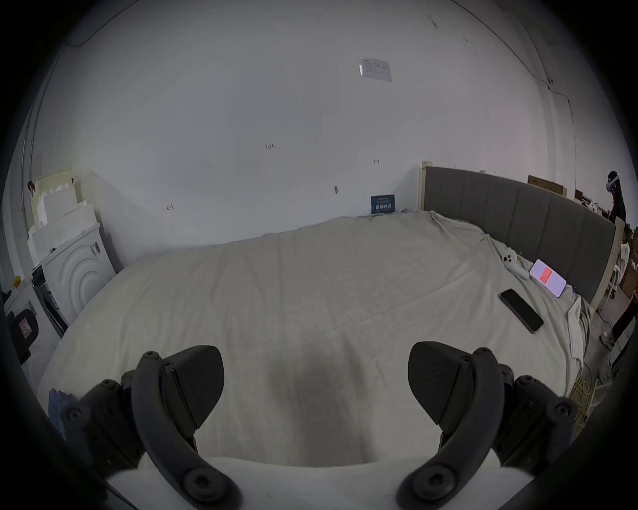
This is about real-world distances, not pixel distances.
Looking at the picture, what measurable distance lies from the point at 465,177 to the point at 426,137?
1.650ft

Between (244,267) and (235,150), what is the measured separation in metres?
0.631

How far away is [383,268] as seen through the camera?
0.552 meters

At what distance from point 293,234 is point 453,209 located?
2.791 ft

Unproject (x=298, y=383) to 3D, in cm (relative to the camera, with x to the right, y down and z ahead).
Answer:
(-3.6, 21.6, 27.2)

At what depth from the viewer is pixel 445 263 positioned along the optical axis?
52.4cm

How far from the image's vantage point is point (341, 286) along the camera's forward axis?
1.644ft

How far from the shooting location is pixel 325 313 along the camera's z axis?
416 mm

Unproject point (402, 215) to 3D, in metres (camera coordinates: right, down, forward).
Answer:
(0.476, -0.230, 0.995)

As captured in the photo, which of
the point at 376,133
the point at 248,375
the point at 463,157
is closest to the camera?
the point at 248,375

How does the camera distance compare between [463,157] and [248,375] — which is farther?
[463,157]

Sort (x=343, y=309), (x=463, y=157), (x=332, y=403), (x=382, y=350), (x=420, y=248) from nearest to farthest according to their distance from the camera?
(x=332, y=403), (x=382, y=350), (x=343, y=309), (x=420, y=248), (x=463, y=157)

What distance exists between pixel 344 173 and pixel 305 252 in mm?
572

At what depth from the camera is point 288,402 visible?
0.241 metres

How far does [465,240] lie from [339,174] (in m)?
0.730

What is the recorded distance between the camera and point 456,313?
1.158ft

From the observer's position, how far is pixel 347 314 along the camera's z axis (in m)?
0.407

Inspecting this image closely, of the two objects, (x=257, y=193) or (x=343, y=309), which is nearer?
(x=343, y=309)

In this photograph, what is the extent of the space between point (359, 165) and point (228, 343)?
1.050 metres

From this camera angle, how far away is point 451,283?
441 millimetres

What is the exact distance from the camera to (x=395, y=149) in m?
0.989

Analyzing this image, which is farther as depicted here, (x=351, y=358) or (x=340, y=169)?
(x=340, y=169)

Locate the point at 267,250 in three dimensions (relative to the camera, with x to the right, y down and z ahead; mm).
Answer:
(-215, -23, 768)
